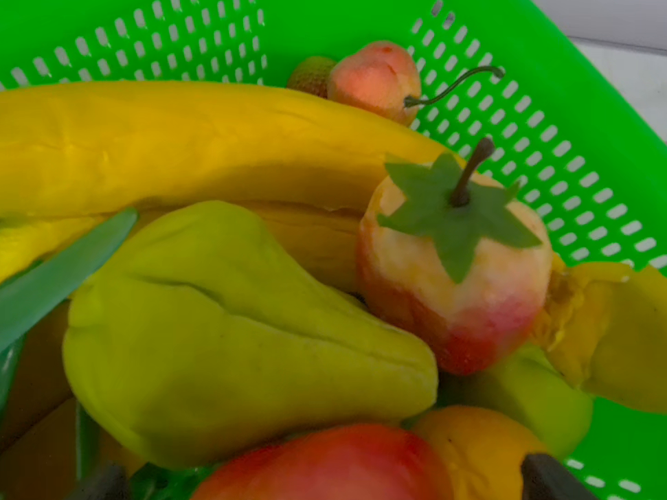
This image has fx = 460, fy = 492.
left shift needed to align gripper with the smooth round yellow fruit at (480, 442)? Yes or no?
no

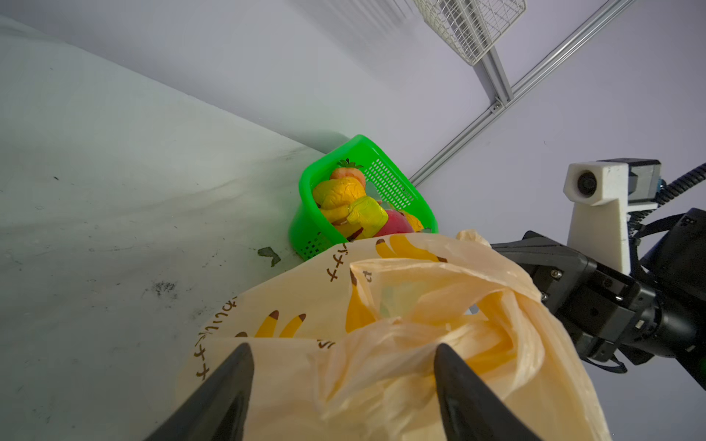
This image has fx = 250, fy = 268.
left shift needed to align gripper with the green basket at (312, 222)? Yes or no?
yes

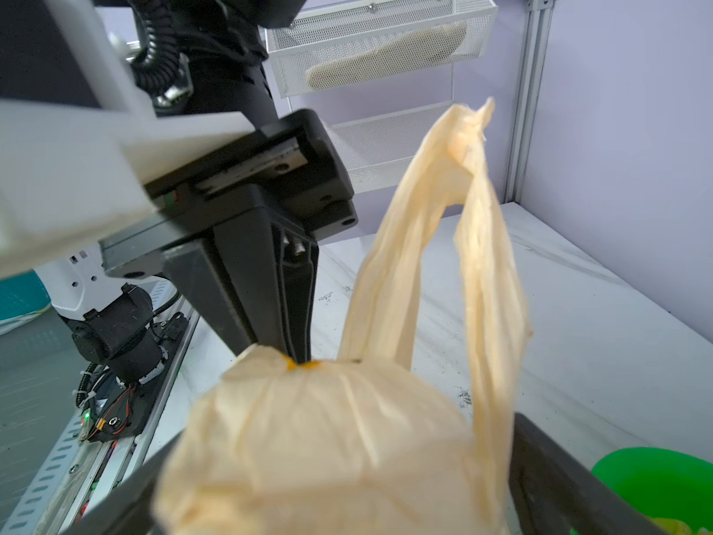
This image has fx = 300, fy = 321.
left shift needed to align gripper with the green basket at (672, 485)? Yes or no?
no

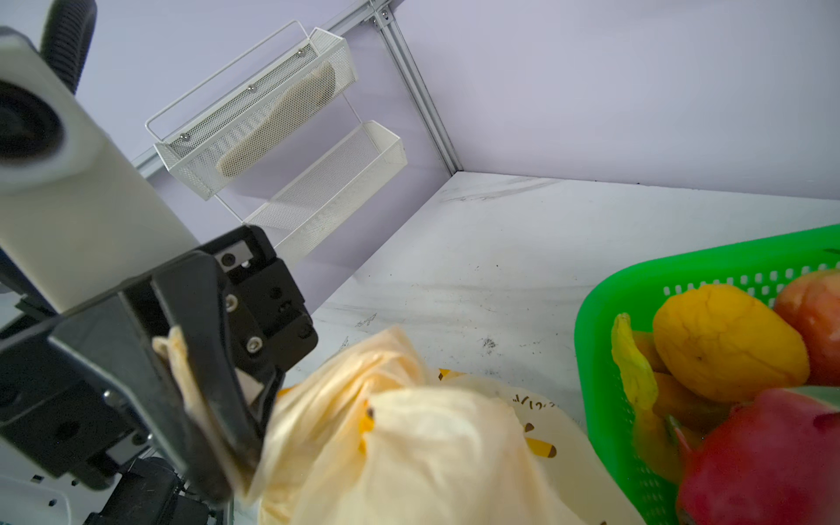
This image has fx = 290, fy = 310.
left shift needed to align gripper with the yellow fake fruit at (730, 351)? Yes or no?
no

